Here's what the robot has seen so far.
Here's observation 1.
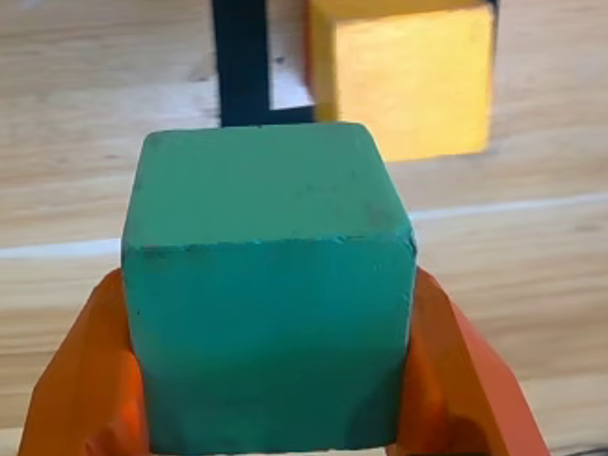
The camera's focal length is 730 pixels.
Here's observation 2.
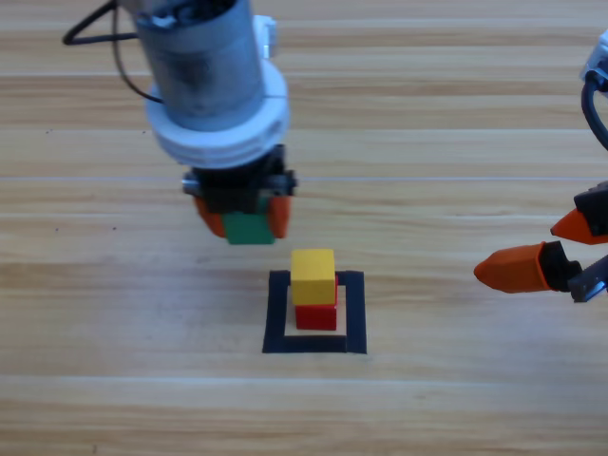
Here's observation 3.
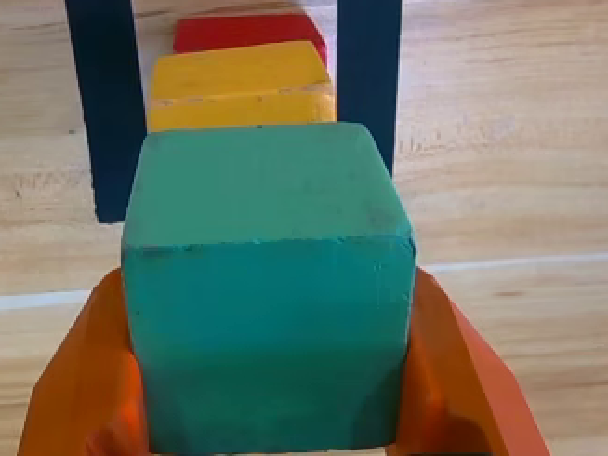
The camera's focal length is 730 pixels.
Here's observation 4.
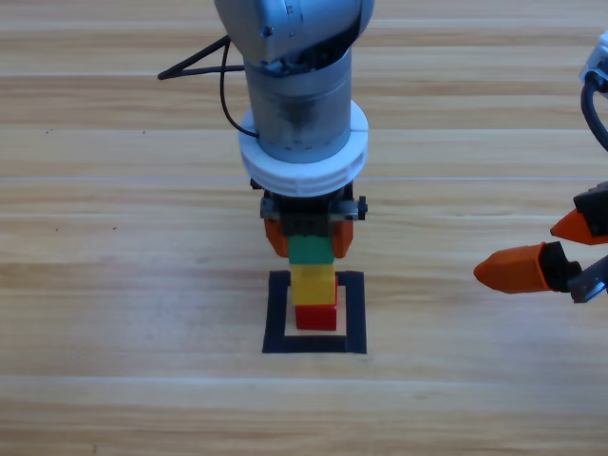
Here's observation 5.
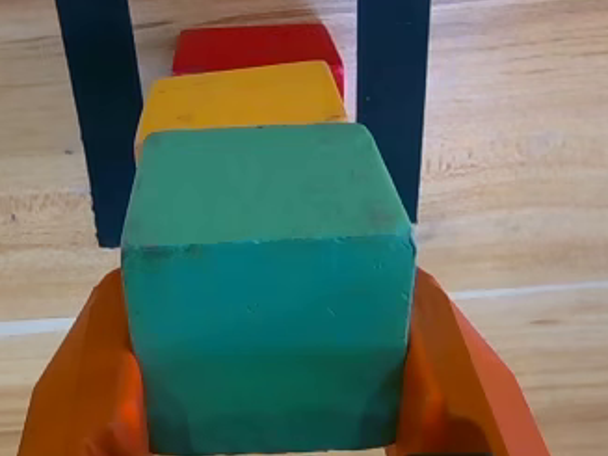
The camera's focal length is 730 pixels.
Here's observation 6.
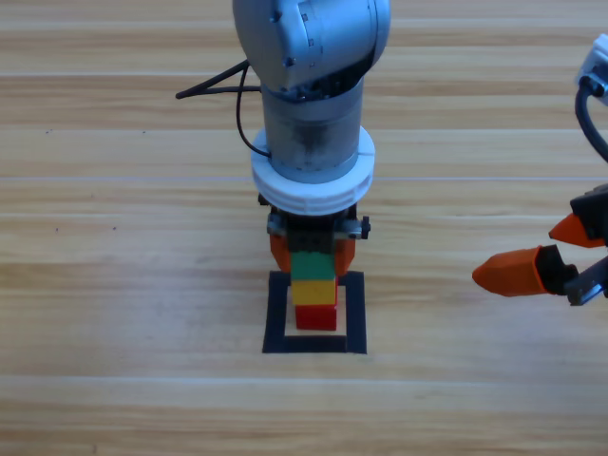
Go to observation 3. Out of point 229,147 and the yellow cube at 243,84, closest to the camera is point 229,147.
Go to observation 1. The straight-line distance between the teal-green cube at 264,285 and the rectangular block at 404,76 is 10.3 centimeters.
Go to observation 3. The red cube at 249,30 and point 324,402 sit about 12.9 centimeters from each other.
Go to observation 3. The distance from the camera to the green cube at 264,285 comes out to 10.6 centimeters.
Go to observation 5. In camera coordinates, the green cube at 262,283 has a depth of 10.5 centimeters.
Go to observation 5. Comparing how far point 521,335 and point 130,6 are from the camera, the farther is point 521,335.
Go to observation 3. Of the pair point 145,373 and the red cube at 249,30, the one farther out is the red cube at 249,30.
